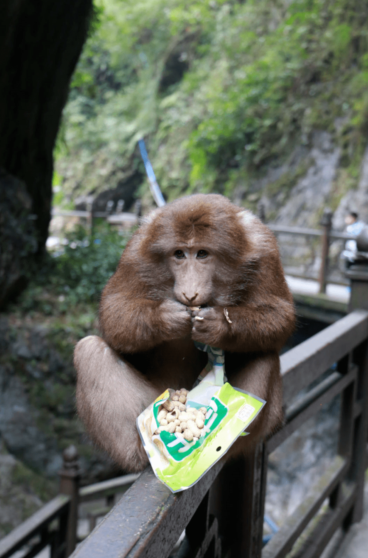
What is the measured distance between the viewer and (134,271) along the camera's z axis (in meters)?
1.55

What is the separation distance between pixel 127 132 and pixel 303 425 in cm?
1477

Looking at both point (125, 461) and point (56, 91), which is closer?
point (125, 461)

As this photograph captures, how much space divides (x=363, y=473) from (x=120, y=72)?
22.0 metres

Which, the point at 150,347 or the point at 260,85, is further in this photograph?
the point at 260,85

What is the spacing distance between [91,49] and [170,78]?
5297 mm

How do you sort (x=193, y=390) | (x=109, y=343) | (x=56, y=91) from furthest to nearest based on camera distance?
(x=56, y=91)
(x=109, y=343)
(x=193, y=390)

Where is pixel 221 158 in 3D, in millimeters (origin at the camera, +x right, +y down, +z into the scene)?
(1120, -3581, 16469)

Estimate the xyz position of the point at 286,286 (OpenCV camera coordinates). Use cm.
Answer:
(30, 2, 160)

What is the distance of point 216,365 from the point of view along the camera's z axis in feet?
4.50

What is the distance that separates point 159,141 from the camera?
20.2 meters

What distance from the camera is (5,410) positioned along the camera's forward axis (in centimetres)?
728

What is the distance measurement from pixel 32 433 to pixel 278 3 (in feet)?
48.4

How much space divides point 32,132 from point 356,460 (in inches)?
268

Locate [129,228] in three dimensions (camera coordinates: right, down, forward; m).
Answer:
(-1.21, -1.13, 12.23)

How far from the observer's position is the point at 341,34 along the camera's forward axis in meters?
13.5

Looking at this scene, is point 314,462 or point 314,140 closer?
point 314,462

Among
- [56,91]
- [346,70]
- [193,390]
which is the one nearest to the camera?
[193,390]

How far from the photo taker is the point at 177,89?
20362 millimetres

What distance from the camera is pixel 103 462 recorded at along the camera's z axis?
746cm

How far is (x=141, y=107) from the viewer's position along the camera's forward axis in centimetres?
2166

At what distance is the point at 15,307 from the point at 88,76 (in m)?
6.78

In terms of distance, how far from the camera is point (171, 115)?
63.5 feet
